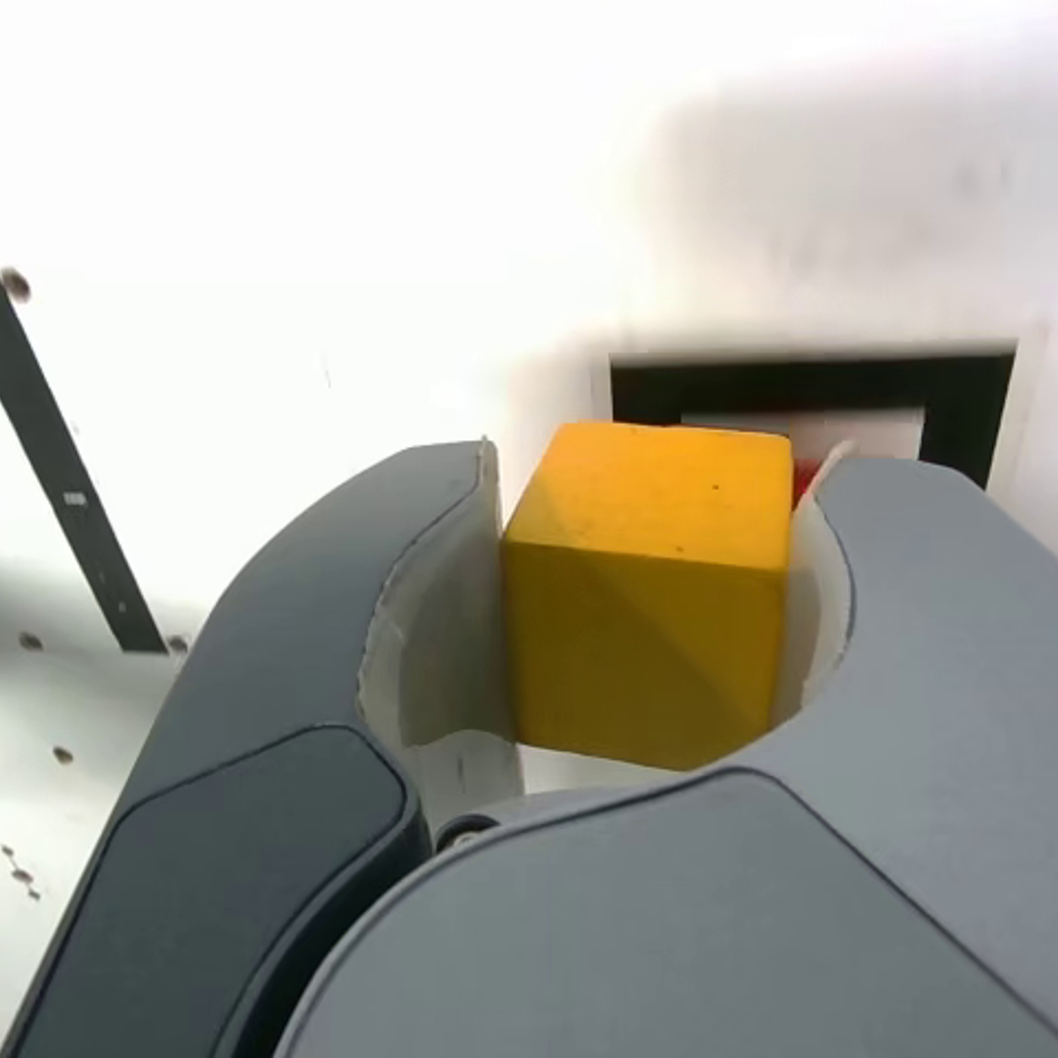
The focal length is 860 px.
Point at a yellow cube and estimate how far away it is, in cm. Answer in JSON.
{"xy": [651, 574], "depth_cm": 11.6}
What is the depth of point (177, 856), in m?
0.067
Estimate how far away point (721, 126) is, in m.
0.190
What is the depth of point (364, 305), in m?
0.229
